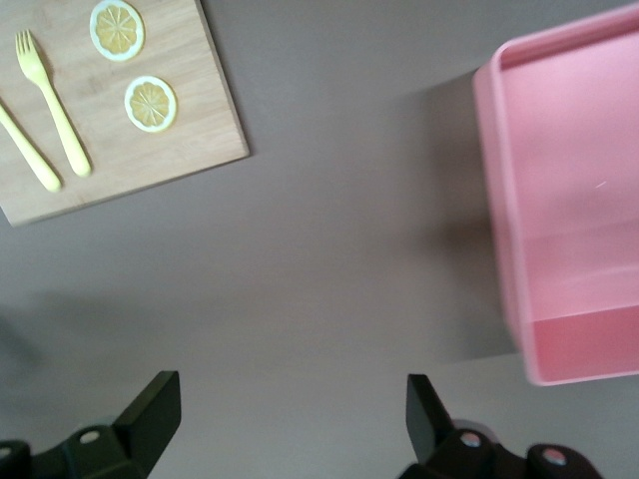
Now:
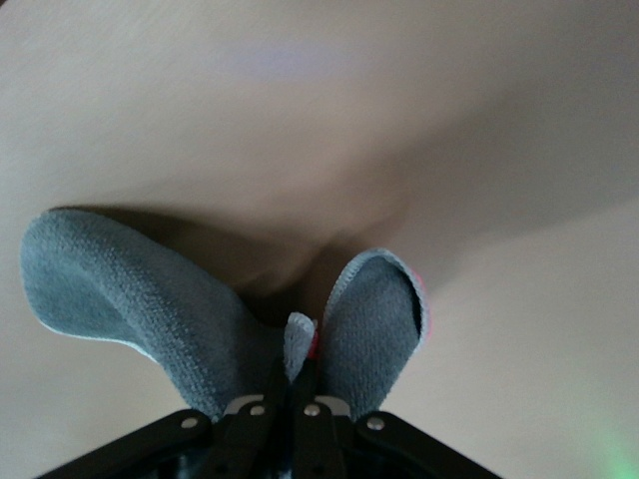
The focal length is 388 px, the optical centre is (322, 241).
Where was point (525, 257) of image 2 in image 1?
[357, 308]
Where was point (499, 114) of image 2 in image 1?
[348, 245]
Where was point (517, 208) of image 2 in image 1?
[354, 283]
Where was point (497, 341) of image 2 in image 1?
[345, 353]
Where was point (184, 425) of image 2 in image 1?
on the gripper
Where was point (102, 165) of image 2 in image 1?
[206, 223]
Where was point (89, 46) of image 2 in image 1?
[223, 188]
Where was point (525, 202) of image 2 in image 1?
[357, 281]
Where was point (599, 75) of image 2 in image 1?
[379, 241]
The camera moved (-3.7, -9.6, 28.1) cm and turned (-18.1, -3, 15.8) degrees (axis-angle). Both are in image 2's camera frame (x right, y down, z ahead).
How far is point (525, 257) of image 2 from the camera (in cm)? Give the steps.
In image 1: (357, 308)
Lens distortion: small
Corrected for the turn = (357, 308) rotated by (18.1, 3, -15.8) degrees = (378, 171)
Parallax in x = 378 - 525 = -147 px
Pixels from centre = 378 - 322 = 56 px
Depth = (focal length · move right - pixels from centre · move ahead) / parallax = (388 · (-3.7) - 56 · 28.1) / (-147) = (-1435.6 - 1573.6) / (-147) = -3009.2 / (-147) = 20.5 cm
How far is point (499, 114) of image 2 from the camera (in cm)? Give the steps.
In image 1: (348, 245)
Lens distortion: small
Corrected for the turn = (348, 245) rotated by (18.1, 3, -15.8) degrees = (353, 109)
Parallax in x = 353 - 499 = -146 px
Pixels from centre = 353 - 322 = 31 px
Depth = (focal length · move right - pixels from centre · move ahead) / parallax = (388 · (-3.7) - 31 · 28.1) / (-146) = (-1435.6 - 871.1) / (-146) = -2306.7 / (-146) = 15.8 cm
